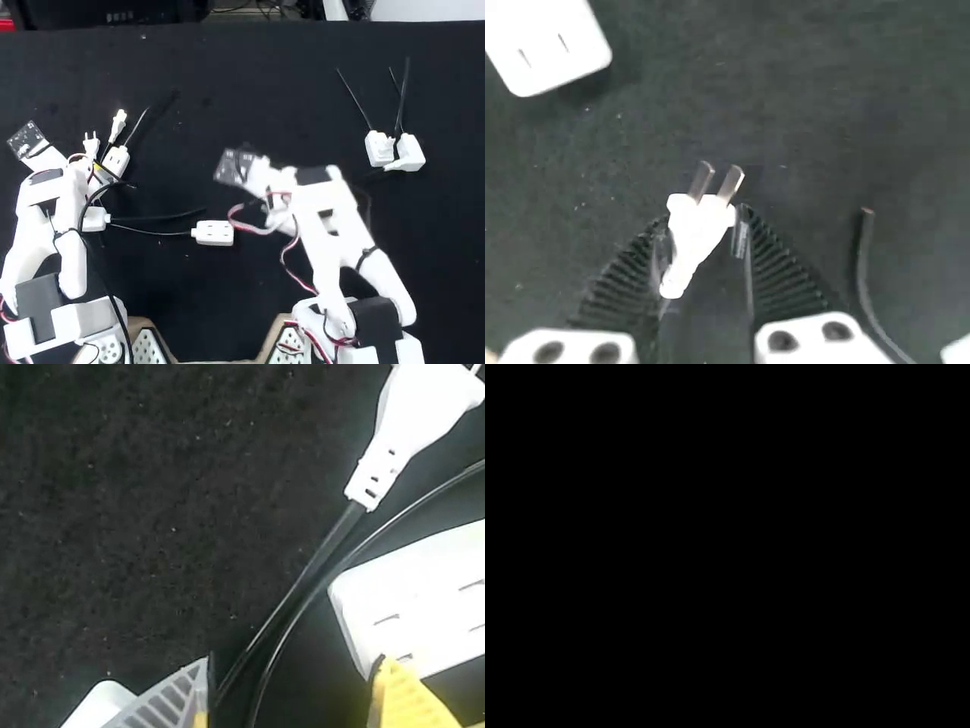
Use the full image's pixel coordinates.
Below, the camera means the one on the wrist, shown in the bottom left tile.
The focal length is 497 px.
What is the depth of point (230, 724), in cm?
12.8
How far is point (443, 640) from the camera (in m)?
0.117
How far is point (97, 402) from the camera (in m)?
0.117
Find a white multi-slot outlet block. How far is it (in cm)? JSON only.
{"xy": [442, 598], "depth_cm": 11.5}
